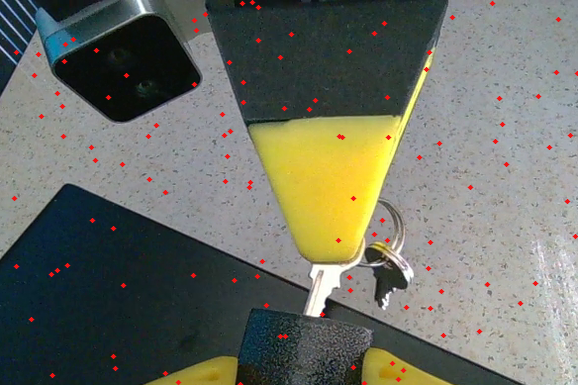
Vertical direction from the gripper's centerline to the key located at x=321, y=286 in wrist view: Up
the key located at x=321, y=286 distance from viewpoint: 4 inches
